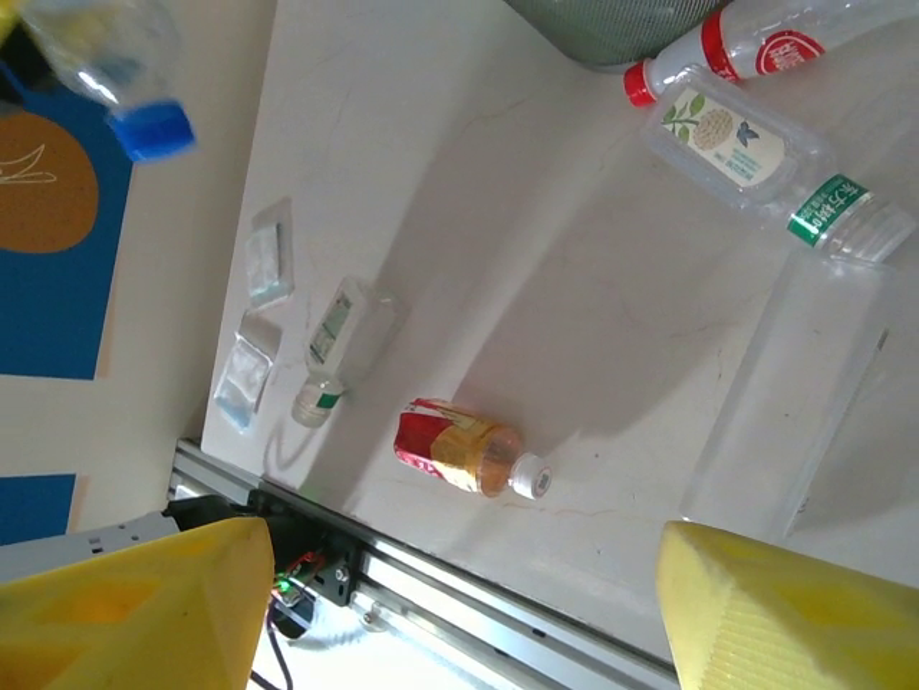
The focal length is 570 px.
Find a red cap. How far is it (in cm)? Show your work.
Pixel: (639, 94)
Endpoints: (634, 65), (642, 105)
Apparent span = sqrt((642 - 634)^2 + (105 - 65)^2) = 41 px
True span ≈ 2.8 cm
Depth = focal length * true span / apparent span = 570 * 2.8 / 41 = 38.9 cm
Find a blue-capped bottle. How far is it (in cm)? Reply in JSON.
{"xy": [112, 51], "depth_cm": 24.0}
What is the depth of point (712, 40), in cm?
36.2
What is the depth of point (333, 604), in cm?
58.8
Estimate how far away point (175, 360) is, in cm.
80.9
